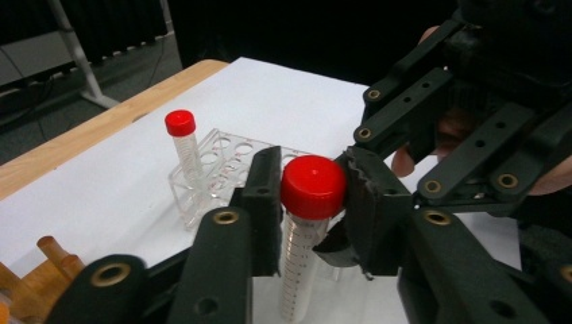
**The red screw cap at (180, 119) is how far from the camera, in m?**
0.212 meters

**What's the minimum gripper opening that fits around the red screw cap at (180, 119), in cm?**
2.0 centimeters

